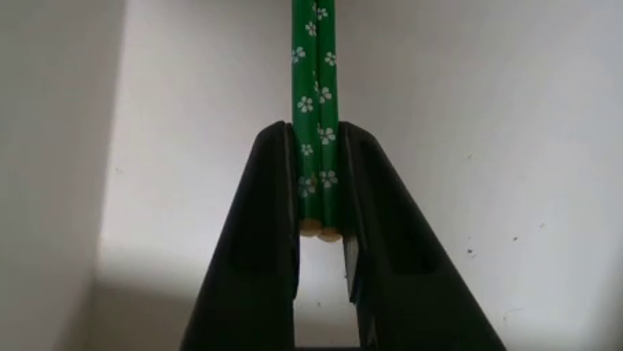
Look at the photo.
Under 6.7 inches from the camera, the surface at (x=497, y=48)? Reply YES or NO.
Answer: NO
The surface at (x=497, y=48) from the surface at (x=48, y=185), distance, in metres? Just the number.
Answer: 0.230
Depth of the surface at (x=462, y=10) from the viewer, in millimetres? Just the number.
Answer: 236
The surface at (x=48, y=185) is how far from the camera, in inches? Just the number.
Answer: 7.1
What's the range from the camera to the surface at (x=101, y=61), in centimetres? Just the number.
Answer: 20.6
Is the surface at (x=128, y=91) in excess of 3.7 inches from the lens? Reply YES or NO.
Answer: YES
